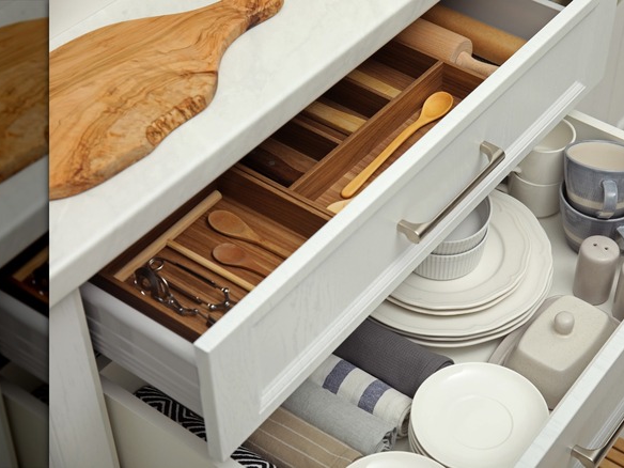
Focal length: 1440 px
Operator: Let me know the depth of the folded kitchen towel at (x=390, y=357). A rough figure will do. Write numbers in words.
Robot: six feet
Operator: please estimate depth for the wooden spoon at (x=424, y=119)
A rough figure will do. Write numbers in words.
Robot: six feet
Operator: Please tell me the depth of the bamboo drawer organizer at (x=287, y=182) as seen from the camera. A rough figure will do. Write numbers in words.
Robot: six feet
